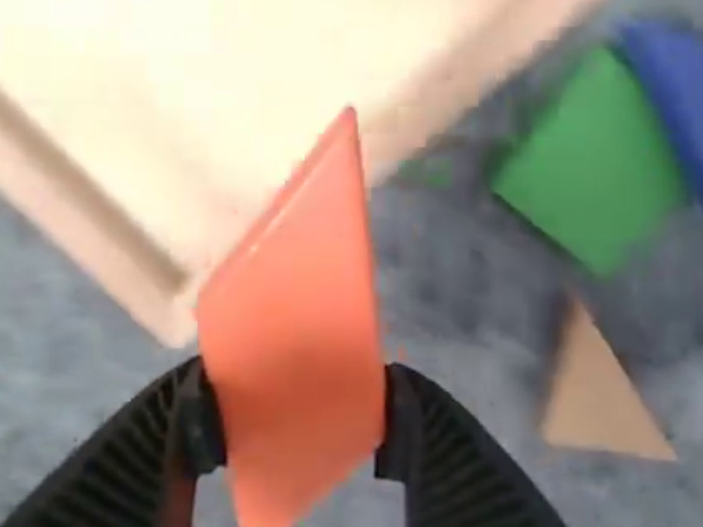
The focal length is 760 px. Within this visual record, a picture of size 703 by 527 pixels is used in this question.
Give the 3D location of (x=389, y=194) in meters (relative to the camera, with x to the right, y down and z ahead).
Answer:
(0.008, -0.015, 0.169)

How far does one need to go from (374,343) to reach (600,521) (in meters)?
0.122

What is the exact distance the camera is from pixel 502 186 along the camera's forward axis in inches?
6.40

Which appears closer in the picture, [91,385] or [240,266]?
[240,266]

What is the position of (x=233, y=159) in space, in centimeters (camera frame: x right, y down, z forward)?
(-2.5, -2.2, 16.1)

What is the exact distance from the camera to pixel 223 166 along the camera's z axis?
161mm

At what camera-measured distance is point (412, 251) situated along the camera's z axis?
0.174 meters

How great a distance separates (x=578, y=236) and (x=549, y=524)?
8.9cm

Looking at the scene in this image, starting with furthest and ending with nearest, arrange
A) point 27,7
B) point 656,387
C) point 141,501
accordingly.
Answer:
point 656,387 > point 27,7 > point 141,501

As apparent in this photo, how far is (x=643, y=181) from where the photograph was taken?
16.5 centimetres

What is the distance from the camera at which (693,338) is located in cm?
18.6

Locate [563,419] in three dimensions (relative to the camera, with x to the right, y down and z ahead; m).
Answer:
(0.049, 0.036, 0.179)

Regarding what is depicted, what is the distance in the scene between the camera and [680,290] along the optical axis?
0.596 feet

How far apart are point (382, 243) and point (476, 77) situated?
1.64 inches

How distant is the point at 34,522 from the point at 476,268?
0.375 feet

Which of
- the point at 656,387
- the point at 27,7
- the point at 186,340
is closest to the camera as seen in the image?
the point at 27,7

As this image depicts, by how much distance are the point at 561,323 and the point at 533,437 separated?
3.1cm

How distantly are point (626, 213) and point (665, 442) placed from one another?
0.200ft

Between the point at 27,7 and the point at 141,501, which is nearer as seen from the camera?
the point at 141,501

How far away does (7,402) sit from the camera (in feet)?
0.583

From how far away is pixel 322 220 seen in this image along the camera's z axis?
10.6 cm

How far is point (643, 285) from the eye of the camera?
18.1 cm
